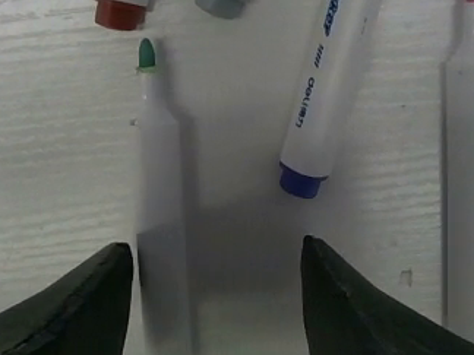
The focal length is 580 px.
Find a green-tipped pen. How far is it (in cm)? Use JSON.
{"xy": [164, 249], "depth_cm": 15.5}
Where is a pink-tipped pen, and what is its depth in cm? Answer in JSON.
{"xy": [470, 161], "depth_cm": 14.6}
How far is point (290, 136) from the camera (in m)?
0.144
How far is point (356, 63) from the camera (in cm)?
13.5
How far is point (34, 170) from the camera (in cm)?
15.4
